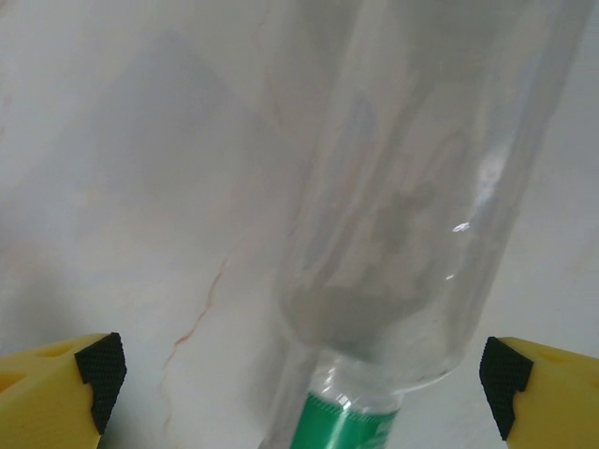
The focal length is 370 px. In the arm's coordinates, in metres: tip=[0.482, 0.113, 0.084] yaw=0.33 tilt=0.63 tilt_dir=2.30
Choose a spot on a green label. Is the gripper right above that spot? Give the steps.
Green label: at (328, 426)
Going straight down, the gripper lands at: (317, 343)
Gap right in the picture ≈ 0.002 m
Gap up in the picture ≈ -0.025 m
Picture right, in the arm's axes = (cos(yaw), sin(yaw)) = (cos(0.33), sin(0.33)) = (0.946, 0.324)
Picture up, in the arm's axes = (-sin(yaw), cos(yaw)) = (-0.324, 0.946)
Move = gap right × picture right + gap up × picture up = 0.002 × (0.946, 0.324) + (-0.025) × (-0.324, 0.946) = (0.010, -0.023) m
New position = tip + move = (0.482, 0.113) + (0.010, -0.023) = (0.492, 0.090) m
Length of the move = √(0.010² + (-0.023)²) = 0.025 m
Lined up (within 0.02 m)? 0.025 ≥ 0.02, so no
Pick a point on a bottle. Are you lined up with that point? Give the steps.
Bottle: at (445, 91)
Going straight down, the gripper lands at: (317, 343)
Gap right in the picture ≈ 0.043 m
Gap up in the picture ≈ 0.096 m
Picture right, in the arm's axes = (cos(yaw), sin(yaw)) = (cos(0.33), sin(0.33)) = (0.946, 0.324)
Picture up, in the arm's axes = (-sin(yaw), cos(yaw)) = (-0.324, 0.946)
Move = gap right × picture right + gap up × picture up = 0.043 × (0.946, 0.324) + 0.096 × (-0.324, 0.946) = (0.010, 0.105) m
New position = tip + move = (0.482, 0.113) + (0.010, 0.105) = (0.492, 0.218) m
Length of the move = √(0.010² + 0.105²) = 0.105 m
Lined up (within 0.02 m)? 0.105 ≥ 0.02, so no
